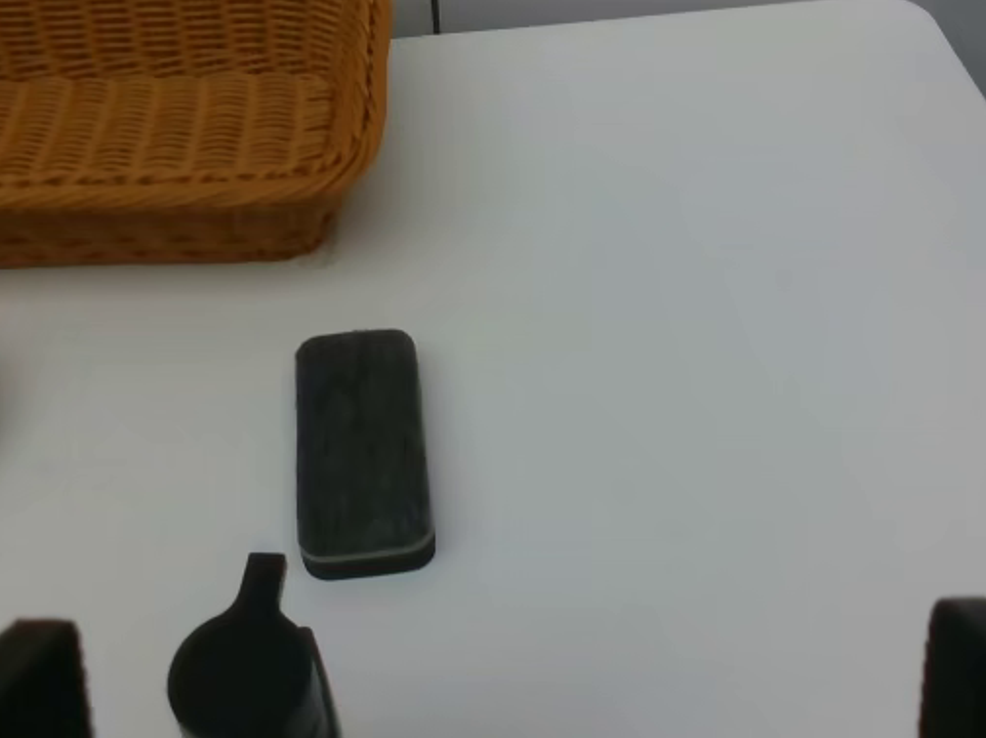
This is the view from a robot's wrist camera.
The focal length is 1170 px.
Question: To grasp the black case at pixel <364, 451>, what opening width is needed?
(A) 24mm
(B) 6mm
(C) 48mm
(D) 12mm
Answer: C

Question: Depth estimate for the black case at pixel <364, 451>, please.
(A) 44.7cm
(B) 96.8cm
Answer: A

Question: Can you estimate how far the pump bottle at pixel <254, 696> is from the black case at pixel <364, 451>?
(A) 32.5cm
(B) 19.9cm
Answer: B

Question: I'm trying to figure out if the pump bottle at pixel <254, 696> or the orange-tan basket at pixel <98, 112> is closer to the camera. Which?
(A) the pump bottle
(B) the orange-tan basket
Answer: A

